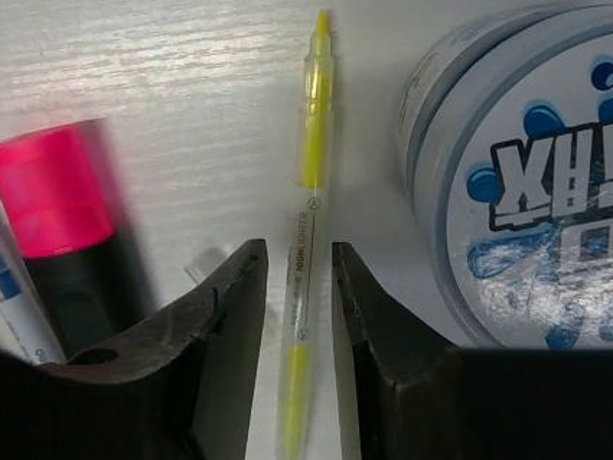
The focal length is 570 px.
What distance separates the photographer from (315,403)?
7.28 inches

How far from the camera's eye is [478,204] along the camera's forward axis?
0.087m

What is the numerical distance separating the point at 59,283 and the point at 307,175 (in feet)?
0.247

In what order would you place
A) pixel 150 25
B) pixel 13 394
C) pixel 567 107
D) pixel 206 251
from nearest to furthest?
pixel 13 394, pixel 567 107, pixel 150 25, pixel 206 251

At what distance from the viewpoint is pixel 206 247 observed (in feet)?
0.554

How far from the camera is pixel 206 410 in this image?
8.5 centimetres

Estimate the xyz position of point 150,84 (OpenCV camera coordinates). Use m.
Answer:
(-0.043, -0.040, 0.153)

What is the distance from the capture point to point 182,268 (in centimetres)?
17.2

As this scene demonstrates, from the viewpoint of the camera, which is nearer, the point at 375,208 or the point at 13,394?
the point at 13,394

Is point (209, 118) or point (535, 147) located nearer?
point (535, 147)

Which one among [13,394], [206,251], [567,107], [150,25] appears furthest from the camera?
[206,251]

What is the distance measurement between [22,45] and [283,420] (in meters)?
0.136

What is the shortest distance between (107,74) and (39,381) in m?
0.129

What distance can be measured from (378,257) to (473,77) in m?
0.082

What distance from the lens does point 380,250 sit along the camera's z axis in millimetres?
165

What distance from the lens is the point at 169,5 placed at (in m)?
0.145

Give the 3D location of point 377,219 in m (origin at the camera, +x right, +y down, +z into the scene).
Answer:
(0.020, -0.003, 0.162)

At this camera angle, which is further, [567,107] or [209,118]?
[209,118]

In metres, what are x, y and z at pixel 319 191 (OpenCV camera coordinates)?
(0.004, -0.011, 0.158)

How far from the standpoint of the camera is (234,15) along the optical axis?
0.476 ft

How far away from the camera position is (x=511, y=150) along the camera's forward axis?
84 millimetres

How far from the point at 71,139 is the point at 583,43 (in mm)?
125
